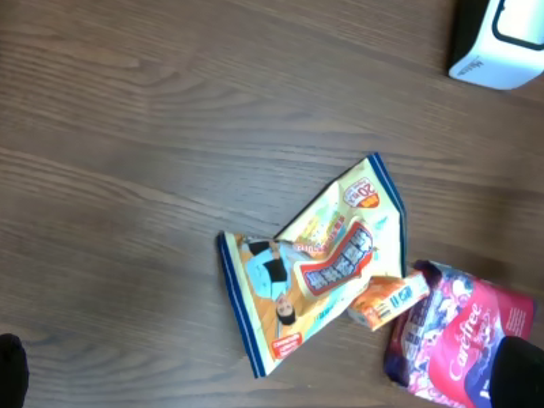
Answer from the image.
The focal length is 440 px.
Which direction should a lid resting on the yellow packet at (299,274) be shifted in the image to cover the red-and-purple pack instead, right or left?
right
Should I tell a person facing the camera to turn to their left from the yellow packet at (299,274) to find the red-and-purple pack?
yes
